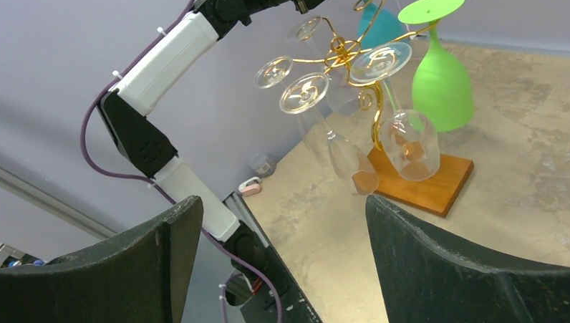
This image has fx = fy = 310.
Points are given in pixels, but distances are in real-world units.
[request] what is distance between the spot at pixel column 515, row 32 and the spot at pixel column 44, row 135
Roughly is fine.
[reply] About 42 in apart.
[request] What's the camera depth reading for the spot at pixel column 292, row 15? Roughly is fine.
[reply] Around 31 in.
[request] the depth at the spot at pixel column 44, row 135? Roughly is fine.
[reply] It's about 26 in away.
